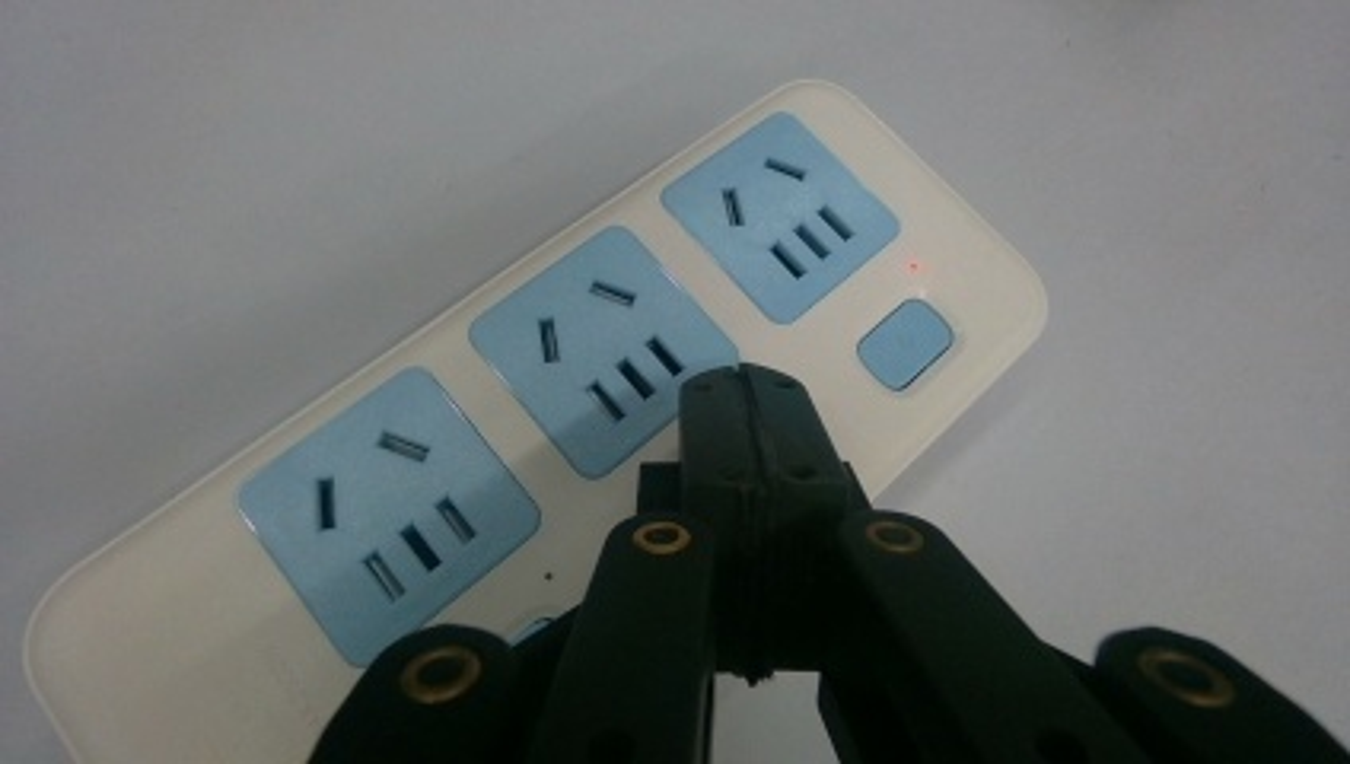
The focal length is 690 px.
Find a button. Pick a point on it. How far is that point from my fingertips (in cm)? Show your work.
Where the fingertips would meet: pixel (737, 421), depth: about 11.2 cm
Button: pixel (905, 345), depth: about 12.2 cm
Forward = object depth - fingertip depth = 12.2 - 11.2 = 1.0 cm
Right of the fingertips: about 3.1 cm
Down from the fingertips: about -1.3 cm
Straight-line distance = sqrt(forward^2 + right^2 + down^2) = sqrt(1.0^2 + 3.1^2 + (-1.3)^2) = 3.5 cm
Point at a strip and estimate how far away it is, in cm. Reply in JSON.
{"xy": [396, 479], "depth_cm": 10.5}
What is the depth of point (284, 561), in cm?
10.0
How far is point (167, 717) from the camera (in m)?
0.093
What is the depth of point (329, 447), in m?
0.106
